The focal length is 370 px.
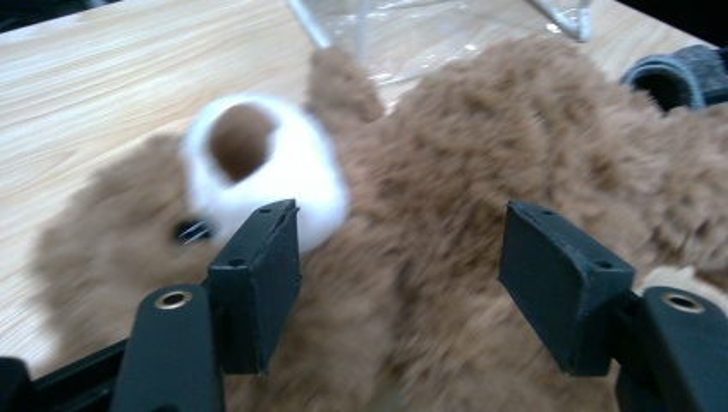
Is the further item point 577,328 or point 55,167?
point 55,167

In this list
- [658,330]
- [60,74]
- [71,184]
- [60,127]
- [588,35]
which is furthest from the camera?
[588,35]

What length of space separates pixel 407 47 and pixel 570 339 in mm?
322

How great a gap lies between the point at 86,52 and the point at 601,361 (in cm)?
40.4

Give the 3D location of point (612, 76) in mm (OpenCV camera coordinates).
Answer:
(223, -117, 333)

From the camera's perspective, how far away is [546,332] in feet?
0.257

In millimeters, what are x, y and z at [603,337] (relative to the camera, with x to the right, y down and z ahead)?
(44, 24, 68)

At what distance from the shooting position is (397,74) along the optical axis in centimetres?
31.9

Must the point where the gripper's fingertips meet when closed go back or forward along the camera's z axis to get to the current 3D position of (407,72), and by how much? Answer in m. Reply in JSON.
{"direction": "forward", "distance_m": 0.207}

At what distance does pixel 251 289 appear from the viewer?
0.227ft

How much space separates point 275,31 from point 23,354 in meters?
0.298

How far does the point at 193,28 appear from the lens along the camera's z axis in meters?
0.340

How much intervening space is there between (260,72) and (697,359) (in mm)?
320

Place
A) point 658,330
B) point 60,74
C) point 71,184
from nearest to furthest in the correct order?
point 658,330
point 71,184
point 60,74

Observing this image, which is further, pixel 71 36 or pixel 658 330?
pixel 71 36

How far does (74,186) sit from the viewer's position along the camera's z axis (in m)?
0.237

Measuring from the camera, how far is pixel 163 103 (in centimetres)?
28.4

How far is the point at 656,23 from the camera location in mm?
390

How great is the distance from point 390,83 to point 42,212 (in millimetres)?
258

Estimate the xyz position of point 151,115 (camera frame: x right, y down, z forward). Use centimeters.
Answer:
(-15.8, -6.7, 27.5)

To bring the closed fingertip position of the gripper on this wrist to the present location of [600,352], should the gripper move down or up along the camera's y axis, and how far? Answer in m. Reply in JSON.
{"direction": "down", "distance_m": 0.020}

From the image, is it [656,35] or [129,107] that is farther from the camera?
[656,35]

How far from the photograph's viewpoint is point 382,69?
0.322 meters

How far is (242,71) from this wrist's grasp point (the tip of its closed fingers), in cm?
25.5

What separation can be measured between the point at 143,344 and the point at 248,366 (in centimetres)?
2.3

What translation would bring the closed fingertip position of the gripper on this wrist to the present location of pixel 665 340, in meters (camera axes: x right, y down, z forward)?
(0.034, 0.012, -0.060)

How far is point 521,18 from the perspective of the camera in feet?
1.255
